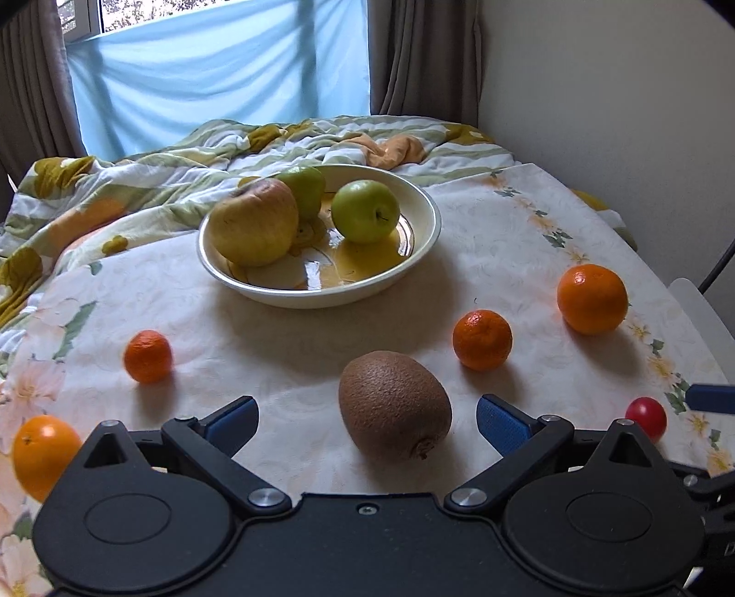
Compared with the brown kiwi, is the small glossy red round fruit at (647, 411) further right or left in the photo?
Right
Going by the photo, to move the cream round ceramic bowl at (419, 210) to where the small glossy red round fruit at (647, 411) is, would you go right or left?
Right
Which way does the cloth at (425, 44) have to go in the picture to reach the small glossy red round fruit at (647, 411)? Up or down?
Down
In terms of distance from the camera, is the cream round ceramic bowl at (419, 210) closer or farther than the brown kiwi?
Farther
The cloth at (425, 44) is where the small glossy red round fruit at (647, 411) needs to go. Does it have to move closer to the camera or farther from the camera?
Farther
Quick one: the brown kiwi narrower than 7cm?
Yes
